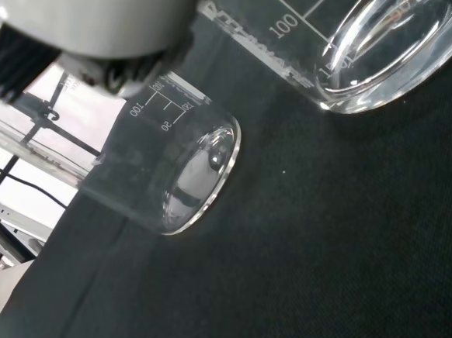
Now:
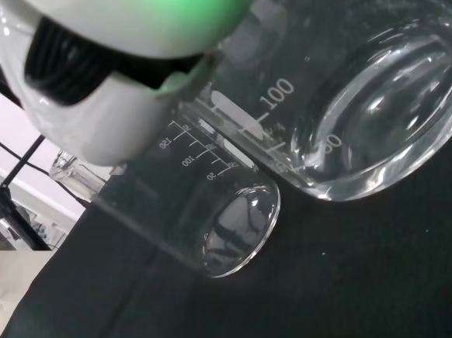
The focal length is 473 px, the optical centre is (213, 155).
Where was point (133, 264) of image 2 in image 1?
[101, 247]
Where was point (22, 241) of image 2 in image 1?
[11, 256]
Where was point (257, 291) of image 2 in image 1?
[214, 235]
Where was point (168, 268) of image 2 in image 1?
[133, 240]
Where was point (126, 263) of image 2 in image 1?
[96, 247]
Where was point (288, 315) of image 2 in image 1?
[244, 248]
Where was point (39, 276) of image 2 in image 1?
[21, 283]
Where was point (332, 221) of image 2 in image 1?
[289, 139]
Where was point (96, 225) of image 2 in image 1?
[74, 221]
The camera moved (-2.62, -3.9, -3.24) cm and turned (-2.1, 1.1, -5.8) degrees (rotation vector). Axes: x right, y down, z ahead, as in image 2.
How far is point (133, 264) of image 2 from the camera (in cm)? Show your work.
Same point in image 1: (101, 247)
Lens distortion: small
With the camera's turn undone = (101, 247) rotated by (2.1, -1.1, 5.8) degrees = (84, 217)
Shift in x = 84 − 133 = -49 px
Pixels from centre = 84 − 213 = -129 px
Depth = (focal length × move right − pixels from centre × move ahead) / shift = (473 × (-2.62) − (-129) × (-3.24)) / (-49) = (-1239.26 − 417.96) / (-49) = -1657.22 / (-49) = 33.8 cm
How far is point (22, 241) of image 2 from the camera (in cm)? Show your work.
Same point in image 1: (11, 256)
Lens distortion: small
With the camera's turn undone = (11, 256) rotated by (2.1, -1.1, 5.8) degrees = (-7, 217)
Shift in x = -7 − 22 = -29 px
Pixels from centre = -7 − 213 = -220 px
Depth = (focal length × move right − pixels from centre × move ahead) / shift = (473 × (-2.62) − (-220) × (-3.24)) / (-29) = (-1239.26 − 712.8) / (-29) = -1952.06 / (-29) = 67.3 cm
